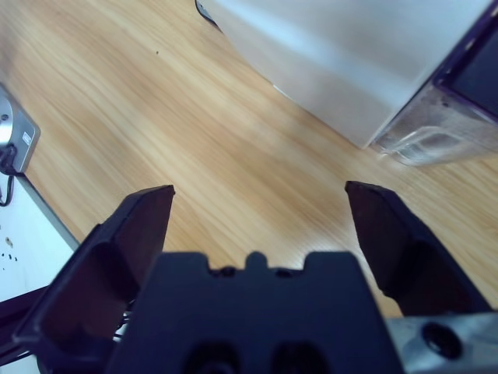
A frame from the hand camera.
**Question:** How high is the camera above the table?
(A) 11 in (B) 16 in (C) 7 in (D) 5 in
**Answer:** (A)

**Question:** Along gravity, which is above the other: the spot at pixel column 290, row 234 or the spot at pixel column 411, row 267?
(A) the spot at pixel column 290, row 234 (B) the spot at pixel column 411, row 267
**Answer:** (B)

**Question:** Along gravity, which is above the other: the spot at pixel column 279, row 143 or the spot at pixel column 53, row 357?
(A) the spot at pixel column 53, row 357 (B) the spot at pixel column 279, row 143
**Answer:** (A)

